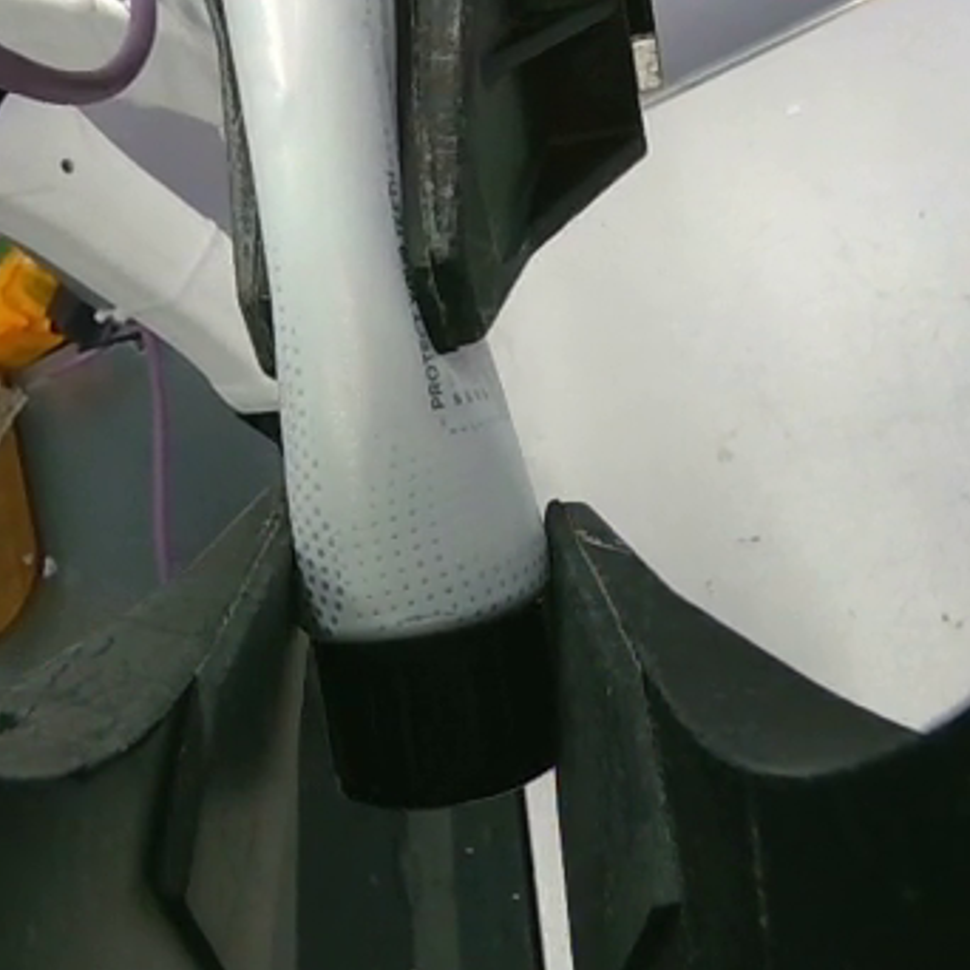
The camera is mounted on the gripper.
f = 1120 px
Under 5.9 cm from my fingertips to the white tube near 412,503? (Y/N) Y
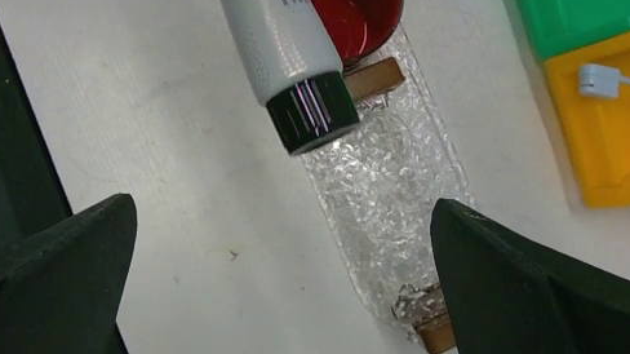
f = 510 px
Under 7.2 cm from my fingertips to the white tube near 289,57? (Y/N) Y
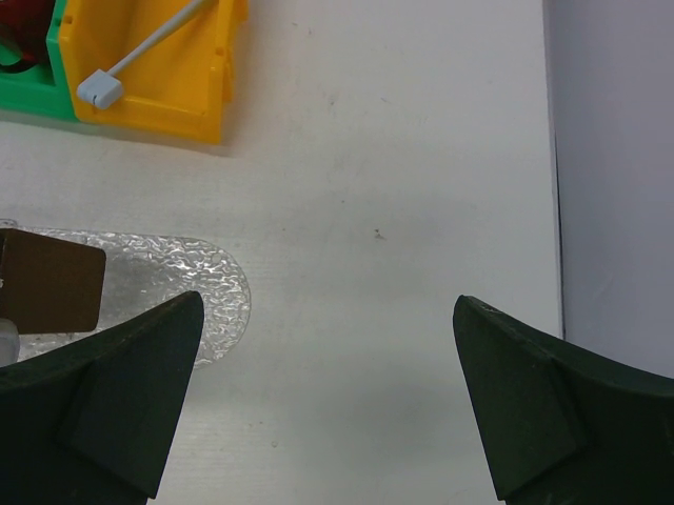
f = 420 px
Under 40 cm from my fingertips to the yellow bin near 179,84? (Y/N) Y
